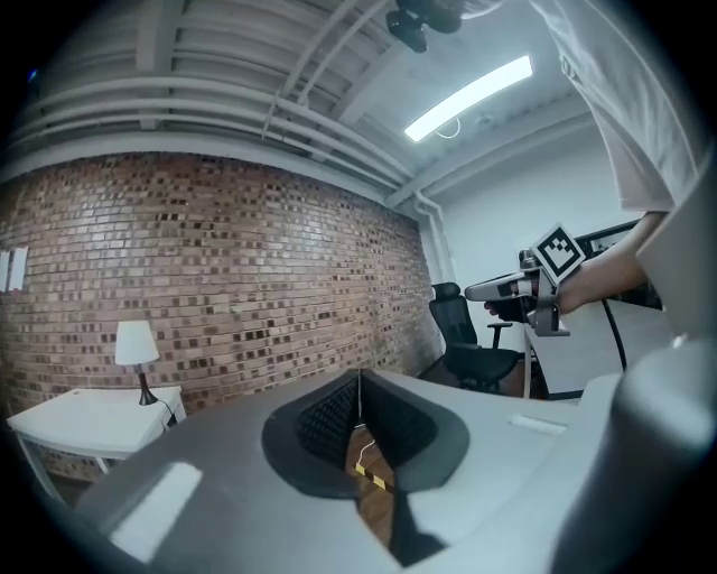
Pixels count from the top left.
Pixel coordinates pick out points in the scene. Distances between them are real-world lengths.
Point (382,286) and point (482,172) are 2.18 m apart.
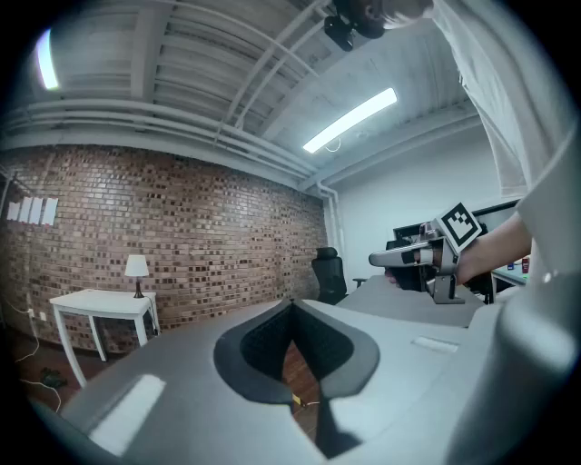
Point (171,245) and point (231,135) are 1.54 m apart.
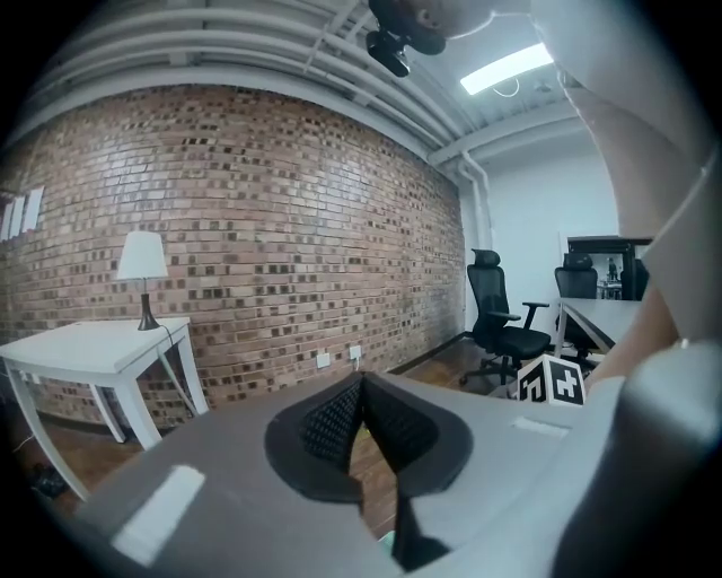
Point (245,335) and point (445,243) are 2.16 m apart.
